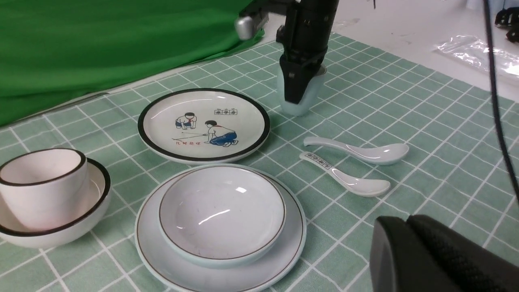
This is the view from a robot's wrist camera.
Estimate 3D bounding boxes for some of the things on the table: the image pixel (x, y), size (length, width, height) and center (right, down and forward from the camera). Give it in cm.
1. white spoon: [365, 187], [12.4, 3.1, 2.7], [10.4, 3.6, 47.5] cm

